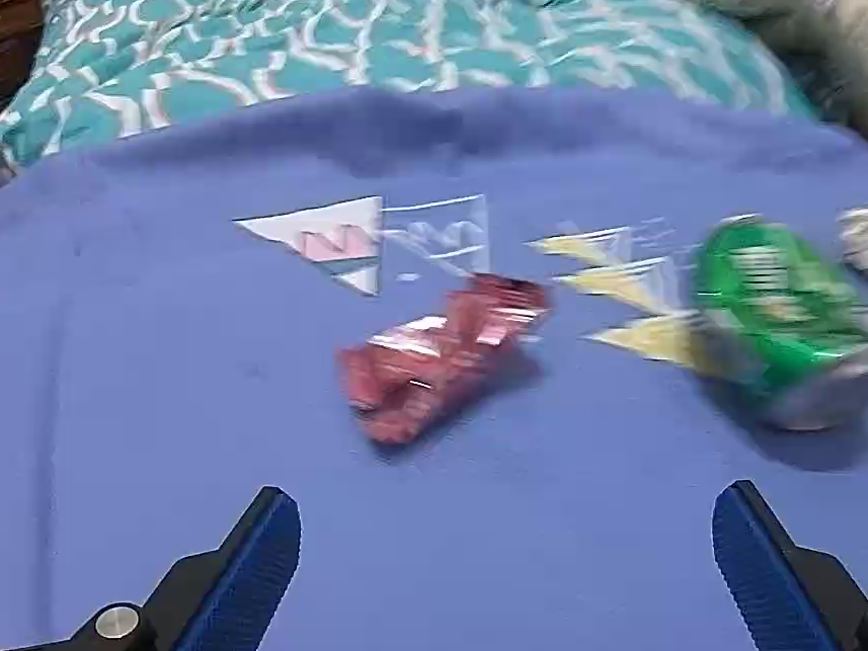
Question: Poking the red crumpled wrapper at <443, 355> so it drifts away from the dented green can at <787, 320>: right or left side, as the camera sees it?
Answer: right

Question: Suppose the robot spins its wrist half a turn around the camera's viewing axis. Would the dented green can at <787, 320> then appear right or left of the red crumpled wrapper at <443, 355>?
Answer: left

